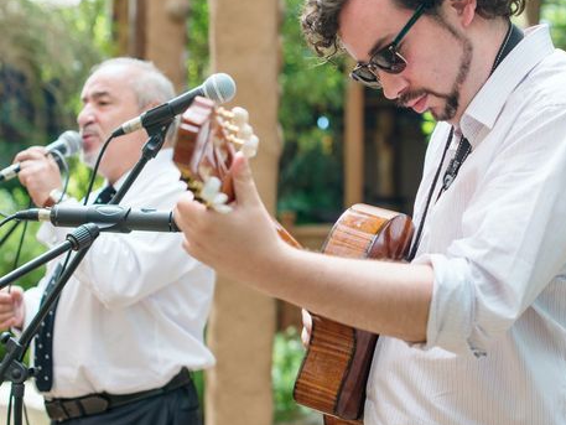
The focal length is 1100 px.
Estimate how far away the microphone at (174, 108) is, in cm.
218.8
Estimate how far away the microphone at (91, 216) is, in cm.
199.5
